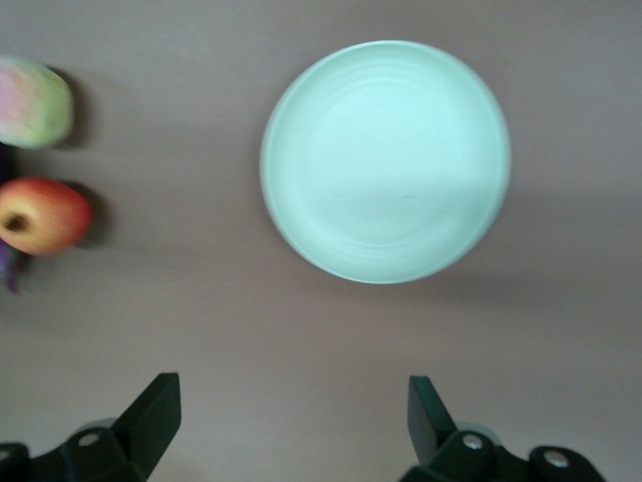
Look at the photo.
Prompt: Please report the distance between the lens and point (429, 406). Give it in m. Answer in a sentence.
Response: The camera is 0.123 metres from point (429, 406).

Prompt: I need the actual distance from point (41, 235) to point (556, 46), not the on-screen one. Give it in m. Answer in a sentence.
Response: I get 0.508 metres.

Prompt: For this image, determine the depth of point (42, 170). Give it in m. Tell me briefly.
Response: About 0.419 metres.

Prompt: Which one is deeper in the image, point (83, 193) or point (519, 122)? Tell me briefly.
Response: Point (83, 193).

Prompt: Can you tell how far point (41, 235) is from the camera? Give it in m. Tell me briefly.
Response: Roughly 0.371 metres from the viewpoint.

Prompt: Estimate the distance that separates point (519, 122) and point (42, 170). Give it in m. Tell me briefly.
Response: Somewhere around 0.495 metres.

